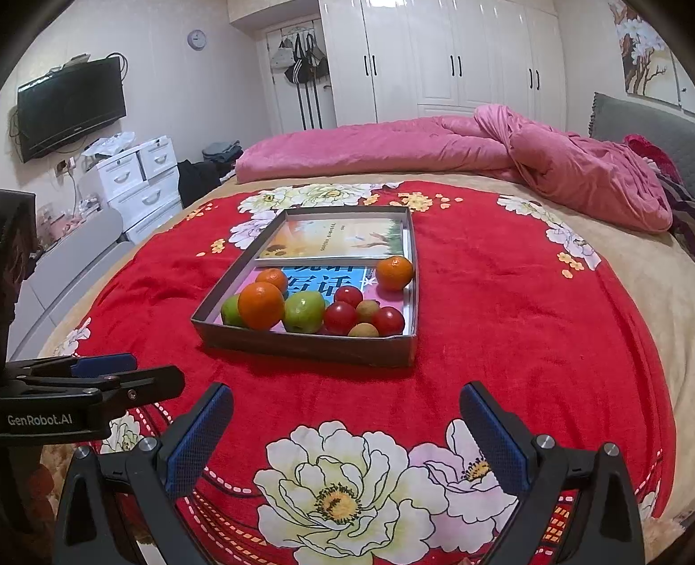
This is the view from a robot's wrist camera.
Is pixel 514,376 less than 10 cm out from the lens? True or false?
False
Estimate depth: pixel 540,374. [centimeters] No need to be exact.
Roughly 19 cm from the viewpoint.
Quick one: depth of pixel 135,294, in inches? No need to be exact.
The depth is 14 in.
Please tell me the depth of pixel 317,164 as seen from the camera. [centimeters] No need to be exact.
The depth is 79 cm.
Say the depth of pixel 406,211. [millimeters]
About 452 mm.
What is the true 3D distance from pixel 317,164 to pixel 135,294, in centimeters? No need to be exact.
About 63 cm apart.
